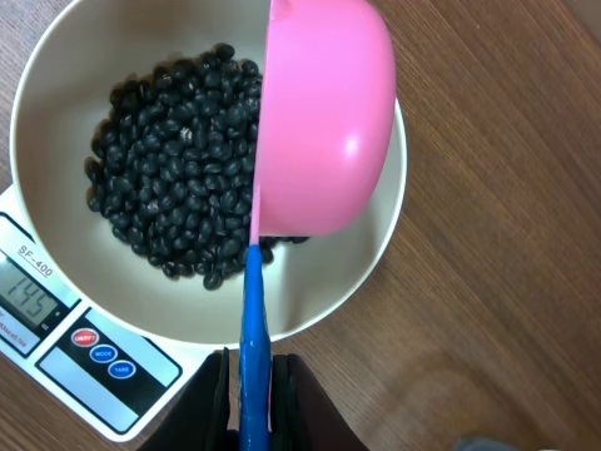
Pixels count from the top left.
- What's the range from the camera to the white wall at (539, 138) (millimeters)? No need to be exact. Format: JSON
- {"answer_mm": null}
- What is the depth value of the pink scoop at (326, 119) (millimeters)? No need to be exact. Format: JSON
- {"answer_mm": 107}
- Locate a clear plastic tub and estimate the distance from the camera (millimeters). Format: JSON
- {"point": null, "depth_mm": null}
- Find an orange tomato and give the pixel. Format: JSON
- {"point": null}
